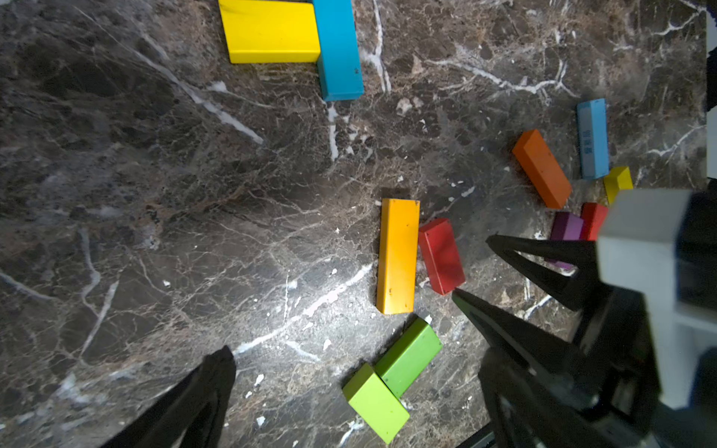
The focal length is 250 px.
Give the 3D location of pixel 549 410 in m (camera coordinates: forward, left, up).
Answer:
(0.064, -0.050, -0.046)

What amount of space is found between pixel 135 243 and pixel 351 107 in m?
0.17

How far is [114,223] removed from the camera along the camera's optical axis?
6.00 inches

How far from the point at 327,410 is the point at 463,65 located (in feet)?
1.04

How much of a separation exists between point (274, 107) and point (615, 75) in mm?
442

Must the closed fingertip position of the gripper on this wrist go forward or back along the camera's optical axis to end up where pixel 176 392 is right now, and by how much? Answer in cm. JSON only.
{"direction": "back", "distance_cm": 2.4}

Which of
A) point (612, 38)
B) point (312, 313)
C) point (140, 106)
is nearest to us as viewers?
point (140, 106)

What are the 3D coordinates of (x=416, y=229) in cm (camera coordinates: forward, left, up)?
(21.3, -5.4, -1.0)

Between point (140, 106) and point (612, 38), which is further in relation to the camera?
point (612, 38)

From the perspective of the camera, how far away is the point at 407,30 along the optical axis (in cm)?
21.6

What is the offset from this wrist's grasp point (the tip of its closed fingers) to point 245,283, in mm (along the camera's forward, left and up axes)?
(86, 77, 6)

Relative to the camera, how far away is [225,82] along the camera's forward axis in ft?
0.56

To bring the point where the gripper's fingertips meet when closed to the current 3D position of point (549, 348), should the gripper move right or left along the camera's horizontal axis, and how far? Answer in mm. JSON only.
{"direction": "right", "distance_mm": 107}

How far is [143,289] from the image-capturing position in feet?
0.52

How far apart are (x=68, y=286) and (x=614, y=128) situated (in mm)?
574

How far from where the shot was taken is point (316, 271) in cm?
20.0

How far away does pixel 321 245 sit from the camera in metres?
0.20

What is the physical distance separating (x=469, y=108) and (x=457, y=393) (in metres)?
0.27

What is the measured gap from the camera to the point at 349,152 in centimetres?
20.4

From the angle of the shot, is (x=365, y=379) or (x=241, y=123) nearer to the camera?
(x=241, y=123)

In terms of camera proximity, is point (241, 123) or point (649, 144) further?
point (649, 144)

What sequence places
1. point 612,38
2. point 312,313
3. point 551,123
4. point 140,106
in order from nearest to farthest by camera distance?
point 140,106 < point 312,313 < point 551,123 < point 612,38

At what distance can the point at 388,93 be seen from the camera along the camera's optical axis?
0.700 ft

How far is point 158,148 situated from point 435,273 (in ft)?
0.74

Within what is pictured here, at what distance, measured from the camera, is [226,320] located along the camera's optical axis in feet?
0.58

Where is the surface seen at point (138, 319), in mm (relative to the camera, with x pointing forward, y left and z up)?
(159, 136, -61)

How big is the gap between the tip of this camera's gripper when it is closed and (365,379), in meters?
0.14
